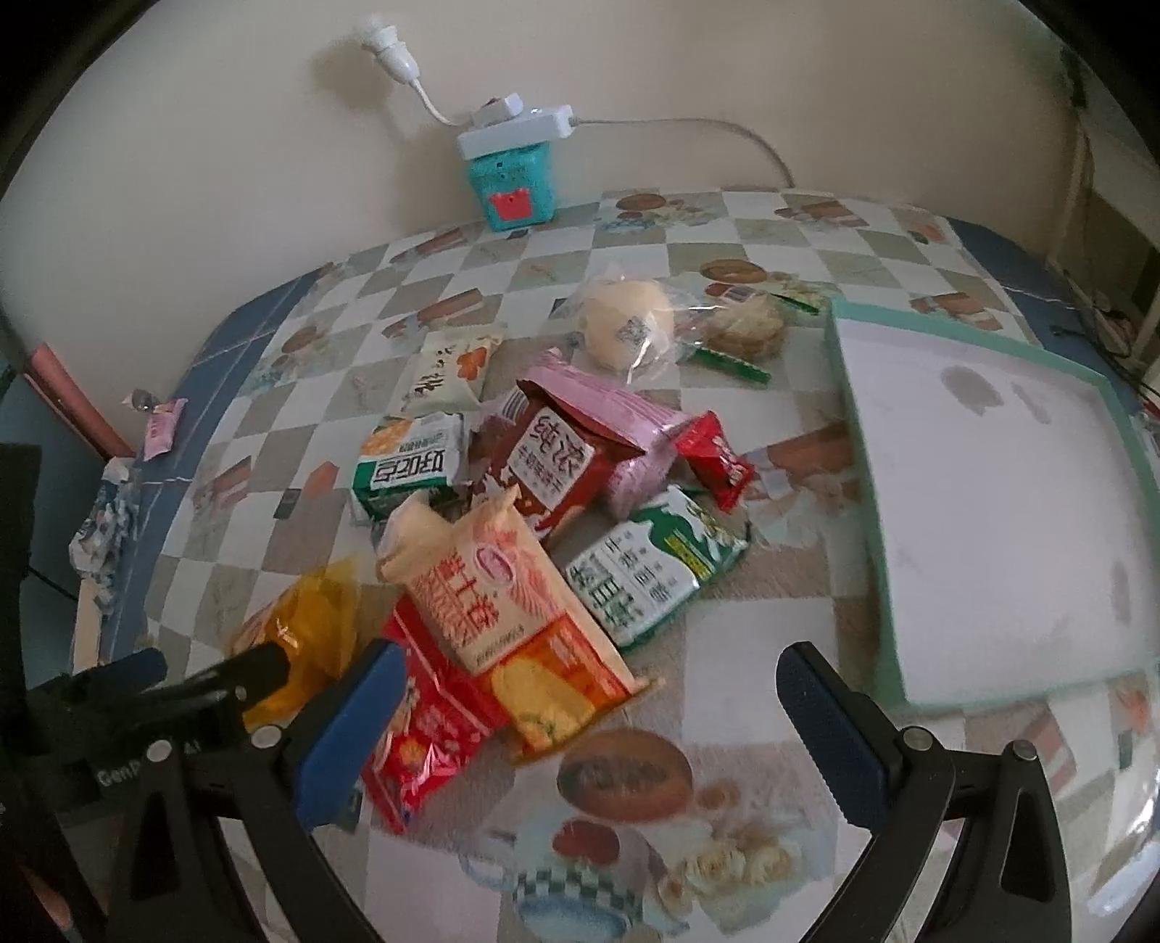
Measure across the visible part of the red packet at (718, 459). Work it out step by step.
Real span ≈ 2.1 cm
Opposite edges: (696, 477), (732, 450)
Span in pixels = √((732 - 696)² + (477 - 450)²) = 45 px
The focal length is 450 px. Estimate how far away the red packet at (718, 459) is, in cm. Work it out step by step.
Distance from the camera = focal length · real span / span in pixels = 450 · 2.1 / 45 = 21.0 cm
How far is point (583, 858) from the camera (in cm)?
13.6
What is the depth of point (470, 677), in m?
0.15
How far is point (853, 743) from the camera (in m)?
0.06
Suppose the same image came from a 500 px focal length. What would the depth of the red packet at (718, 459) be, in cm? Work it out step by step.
Distance from the camera = focal length · real span / span in pixels = 500 · 2.1 / 45 = 23.3 cm
